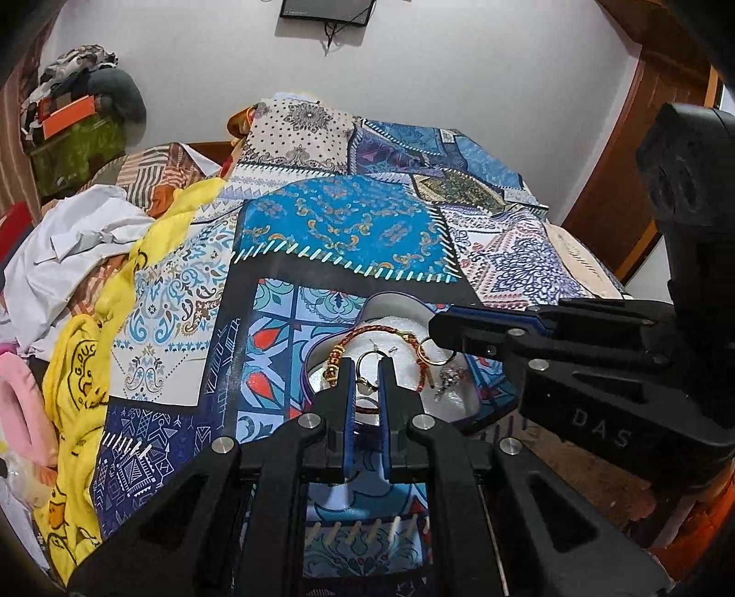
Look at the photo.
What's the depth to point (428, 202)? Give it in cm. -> Depth: 37.0 centimetres.
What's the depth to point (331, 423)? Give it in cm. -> Maybe 7.9 centimetres.
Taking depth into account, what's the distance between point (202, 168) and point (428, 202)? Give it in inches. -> Just about 29.1 inches.
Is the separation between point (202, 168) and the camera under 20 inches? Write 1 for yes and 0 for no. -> 0
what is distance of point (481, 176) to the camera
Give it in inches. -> Its depth is about 26.5 inches.
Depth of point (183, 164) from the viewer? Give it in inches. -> That's 26.3 inches.
